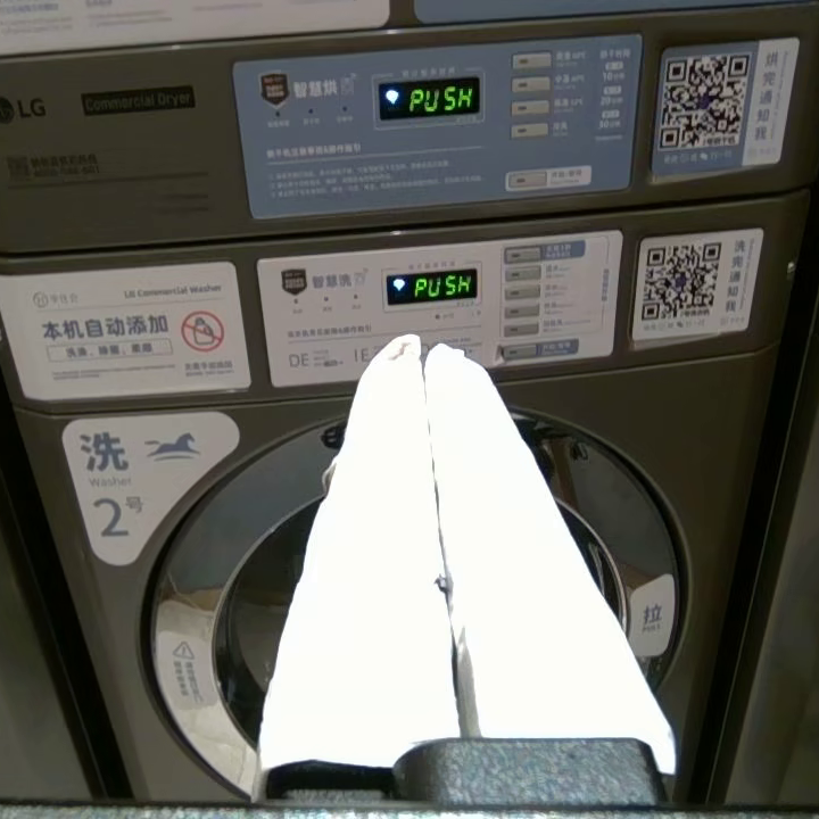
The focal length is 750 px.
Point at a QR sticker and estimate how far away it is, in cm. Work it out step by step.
Position in the image: (700, 269)
Edge pixels: (638, 289), (756, 279)
Size in pixels = sqrt((756 - 638)**2 + (289 - 279)**2) = 118 px
True size ~ 10.0 cm
Distance = focal length * true size / size in pixels = 750 * 10.0 / 118 = 63.6 cm
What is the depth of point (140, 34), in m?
0.490
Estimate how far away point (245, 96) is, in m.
0.508
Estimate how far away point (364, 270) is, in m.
0.567
